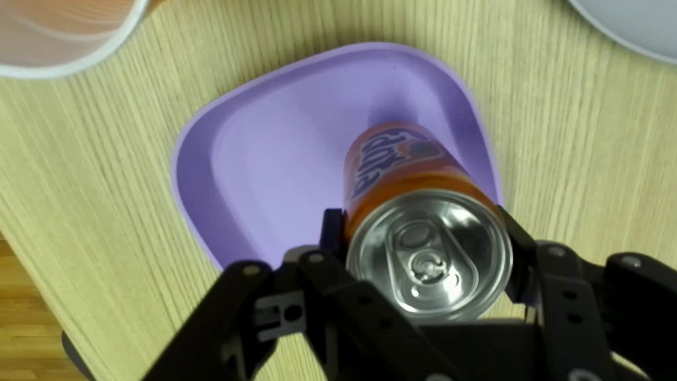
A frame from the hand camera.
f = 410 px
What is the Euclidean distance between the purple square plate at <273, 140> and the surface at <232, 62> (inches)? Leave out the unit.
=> 2
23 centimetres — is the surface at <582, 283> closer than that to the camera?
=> Yep.
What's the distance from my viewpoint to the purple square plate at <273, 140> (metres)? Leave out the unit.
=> 0.25
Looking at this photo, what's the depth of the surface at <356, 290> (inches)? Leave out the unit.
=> 4
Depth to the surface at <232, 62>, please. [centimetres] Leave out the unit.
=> 24
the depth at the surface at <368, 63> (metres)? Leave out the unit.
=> 0.23
